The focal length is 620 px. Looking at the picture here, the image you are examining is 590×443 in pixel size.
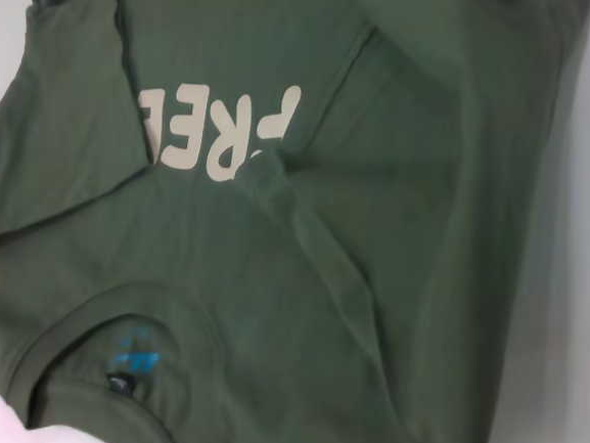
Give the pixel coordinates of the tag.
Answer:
(121, 383)

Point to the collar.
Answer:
(106, 324)

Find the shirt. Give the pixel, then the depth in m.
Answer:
(403, 172), 0.286 m

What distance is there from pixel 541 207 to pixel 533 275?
0.090 feet

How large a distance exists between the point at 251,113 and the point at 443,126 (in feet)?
0.40

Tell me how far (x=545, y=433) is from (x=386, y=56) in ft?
0.60

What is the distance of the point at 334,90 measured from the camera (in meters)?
0.32

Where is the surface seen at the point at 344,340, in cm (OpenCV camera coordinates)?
(2.2, 5.4, 28.2)

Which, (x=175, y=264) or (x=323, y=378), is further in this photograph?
(x=175, y=264)

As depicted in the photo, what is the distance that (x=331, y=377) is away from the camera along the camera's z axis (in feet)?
0.92

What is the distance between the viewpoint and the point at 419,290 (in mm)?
266

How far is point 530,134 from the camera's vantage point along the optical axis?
23.8 cm

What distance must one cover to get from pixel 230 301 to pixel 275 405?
0.203 ft

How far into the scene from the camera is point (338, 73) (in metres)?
0.32

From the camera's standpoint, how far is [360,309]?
27.5 centimetres

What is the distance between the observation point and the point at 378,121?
11.91 inches

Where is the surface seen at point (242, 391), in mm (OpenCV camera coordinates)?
(-25, 83, 304)

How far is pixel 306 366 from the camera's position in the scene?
0.29m

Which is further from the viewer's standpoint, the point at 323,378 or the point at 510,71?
the point at 323,378

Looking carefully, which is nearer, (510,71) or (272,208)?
(510,71)

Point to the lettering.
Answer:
(227, 136)
